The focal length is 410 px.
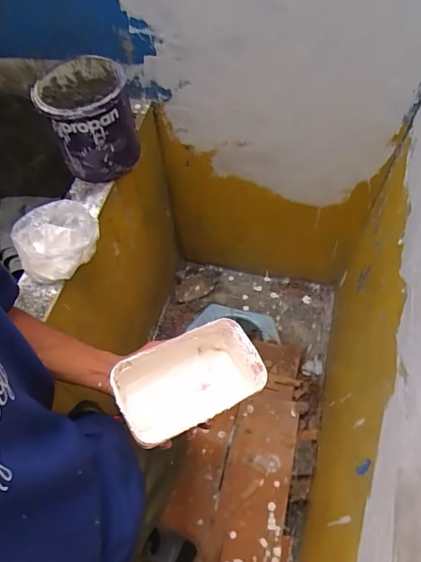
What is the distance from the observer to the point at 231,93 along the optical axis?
0.99 meters

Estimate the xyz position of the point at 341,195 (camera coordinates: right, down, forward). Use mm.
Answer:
(366, -238, 1168)

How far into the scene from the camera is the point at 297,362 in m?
1.35

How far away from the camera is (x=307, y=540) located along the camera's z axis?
112.9 cm

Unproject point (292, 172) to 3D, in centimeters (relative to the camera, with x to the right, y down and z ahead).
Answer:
(22.5, -29.8, 114.9)

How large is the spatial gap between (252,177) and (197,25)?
43.4 cm

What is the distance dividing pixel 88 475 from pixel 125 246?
682 millimetres

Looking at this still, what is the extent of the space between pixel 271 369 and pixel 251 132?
0.74 meters

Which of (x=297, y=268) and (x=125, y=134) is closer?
(x=125, y=134)

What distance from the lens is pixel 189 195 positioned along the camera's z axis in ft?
4.36

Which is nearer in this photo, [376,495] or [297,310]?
[376,495]

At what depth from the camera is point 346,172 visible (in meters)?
1.10

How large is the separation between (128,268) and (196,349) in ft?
1.75

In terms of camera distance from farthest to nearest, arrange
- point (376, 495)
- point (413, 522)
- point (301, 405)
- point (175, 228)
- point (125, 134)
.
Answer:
point (175, 228), point (301, 405), point (125, 134), point (376, 495), point (413, 522)

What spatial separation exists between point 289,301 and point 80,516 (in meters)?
1.24

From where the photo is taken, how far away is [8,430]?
13.34 inches

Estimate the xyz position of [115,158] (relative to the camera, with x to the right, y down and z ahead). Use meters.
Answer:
(-0.203, -0.259, 0.869)

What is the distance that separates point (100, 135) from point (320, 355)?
1060mm

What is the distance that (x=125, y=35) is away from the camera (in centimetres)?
90.6

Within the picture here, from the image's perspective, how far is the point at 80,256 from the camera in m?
0.75

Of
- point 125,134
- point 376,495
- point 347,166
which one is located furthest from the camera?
point 347,166

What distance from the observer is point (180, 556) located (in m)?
1.19

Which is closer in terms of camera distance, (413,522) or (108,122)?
(413,522)
